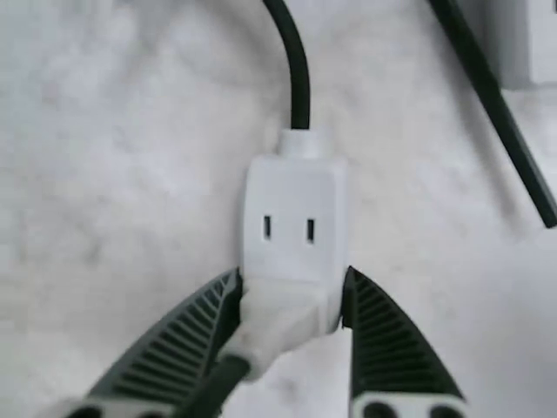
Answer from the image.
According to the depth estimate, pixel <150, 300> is 147 mm from the camera.
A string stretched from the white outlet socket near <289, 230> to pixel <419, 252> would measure 51 mm.
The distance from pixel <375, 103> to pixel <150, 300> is 106 mm.
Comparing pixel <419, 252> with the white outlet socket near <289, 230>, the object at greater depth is pixel <419, 252>.
